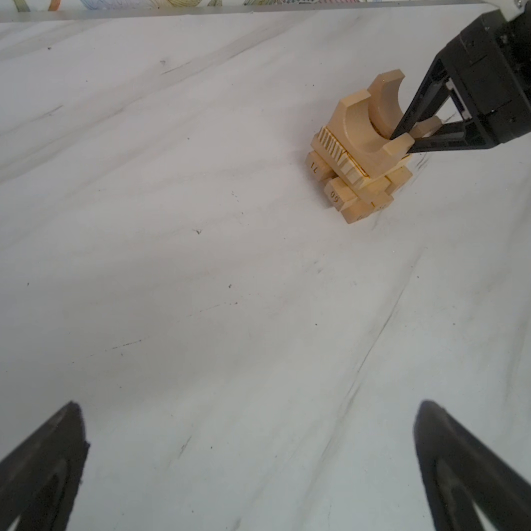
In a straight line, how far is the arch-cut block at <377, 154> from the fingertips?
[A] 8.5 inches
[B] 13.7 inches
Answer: [A]
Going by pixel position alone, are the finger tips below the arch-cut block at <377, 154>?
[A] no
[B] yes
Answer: [B]
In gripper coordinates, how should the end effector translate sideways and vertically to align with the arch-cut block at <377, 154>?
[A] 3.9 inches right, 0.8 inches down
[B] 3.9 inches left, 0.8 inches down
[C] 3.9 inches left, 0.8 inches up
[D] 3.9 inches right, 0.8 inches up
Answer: [D]
